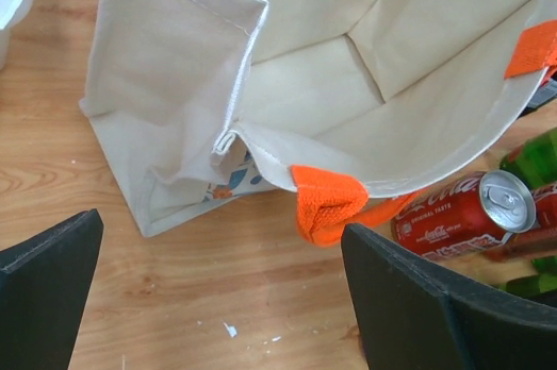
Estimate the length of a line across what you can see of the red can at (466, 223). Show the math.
True size ≈ 6.1 cm
Endpoints: (447, 185), (480, 250)
Size in the image = √((480 − 447)² + (250 − 185)²) = 73 px
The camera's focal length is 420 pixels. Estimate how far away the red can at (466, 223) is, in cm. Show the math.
Depth = focal length × true size / size in the image = 420 × 6.1 / 73 = 35.1 cm
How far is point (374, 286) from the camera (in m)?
0.117
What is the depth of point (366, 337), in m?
0.122
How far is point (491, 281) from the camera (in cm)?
43.8
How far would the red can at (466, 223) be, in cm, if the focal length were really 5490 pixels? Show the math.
Depth = focal length × true size / size in the image = 5490 × 6.1 / 73 = 458.8 cm
